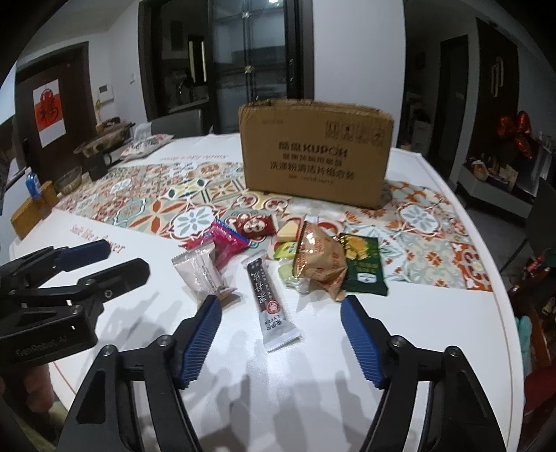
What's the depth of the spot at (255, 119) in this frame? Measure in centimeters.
28 centimeters
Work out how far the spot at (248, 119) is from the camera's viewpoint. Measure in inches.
11 inches
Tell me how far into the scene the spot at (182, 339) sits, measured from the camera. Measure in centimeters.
8 centimeters
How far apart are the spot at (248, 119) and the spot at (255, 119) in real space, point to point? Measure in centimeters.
1 centimeter
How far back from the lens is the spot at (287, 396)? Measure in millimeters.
141 millimeters
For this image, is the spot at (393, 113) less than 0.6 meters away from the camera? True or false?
false
